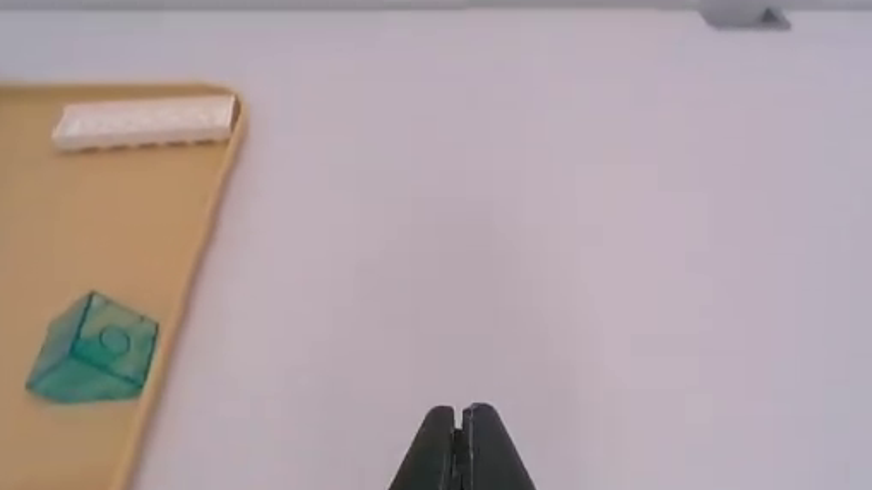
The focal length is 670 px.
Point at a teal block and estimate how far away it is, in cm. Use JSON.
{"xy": [93, 357], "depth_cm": 26.1}
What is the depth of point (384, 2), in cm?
54.7
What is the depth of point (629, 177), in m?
0.376
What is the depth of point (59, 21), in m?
0.502
